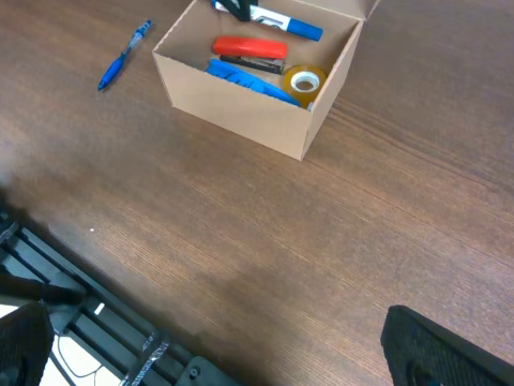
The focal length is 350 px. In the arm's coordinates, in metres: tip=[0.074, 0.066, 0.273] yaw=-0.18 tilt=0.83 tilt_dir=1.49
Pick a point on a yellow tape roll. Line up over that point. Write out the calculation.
Yellow tape roll: pixel (303, 78)
Spot straight below the gripper: (249, 333)
Offset right in the image ≈ 0.082 m
Offset up in the image ≈ 0.311 m
Image right, in the arm's axes = (cos(yaw), sin(yaw)) = (cos(-0.18), sin(-0.18)) = (0.984, -0.179)
Image up, in the arm's axes = (-sin(yaw), cos(yaw)) = (0.179, 0.984)
Move = offset right × image right + offset up × image up = 0.082 × (0.984, -0.179) + 0.311 × (0.179, 0.984) = (0.136, 0.291) m
Target = tip + move = (0.074, 0.066) + (0.136, 0.291) = (0.210, 0.357) m
Length of the move = √(0.136² + 0.291²) = 0.321 m
Lined up already (within 0.02 m)? 0.321 ≥ 0.02, so no
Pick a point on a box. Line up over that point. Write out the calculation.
Box: pixel (280, 124)
Spot straight below the gripper: (249, 333)
Offset right in the image ≈ 0.042 m
Offset up in the image ≈ 0.210 m
Image right, in the arm's axes = (cos(yaw), sin(yaw)) = (cos(-0.18), sin(-0.18)) = (0.984, -0.179)
Image up, in the arm's axes = (-sin(yaw), cos(yaw)) = (0.179, 0.984)
Move = offset right × image right + offset up × image up = 0.042 × (0.984, -0.179) + 0.210 × (0.179, 0.984) = (0.079, 0.199) m
Target = tip + move = (0.074, 0.066) + (0.079, 0.199) = (0.153, 0.265) m
Length of the move = √(0.079² + 0.199²) = 0.214 m
Lined up already (within 0.02 m)? 0.214 ≥ 0.02, so no
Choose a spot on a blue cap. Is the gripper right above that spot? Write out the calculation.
Blue cap: pixel (299, 28)
Spot straight below the gripper: (249, 333)
Offset right in the image ≈ 0.071 m
Offset up in the image ≈ 0.329 m
Image right, in the arm's axes = (cos(yaw), sin(yaw)) = (cos(-0.18), sin(-0.18)) = (0.984, -0.179)
Image up, in the arm's axes = (-sin(yaw), cos(yaw)) = (0.179, 0.984)
Move = offset right × image right + offset up × image up = 0.071 × (0.984, -0.179) + 0.329 × (0.179, 0.984) = (0.129, 0.311) m
Target = tip + move = (0.074, 0.066) + (0.129, 0.311) = (0.203, 0.377) m
Length of the move = √(0.129² + 0.311²) = 0.337 m
Lined up (within 0.02 m)? 0.337 ≥ 0.02, so no
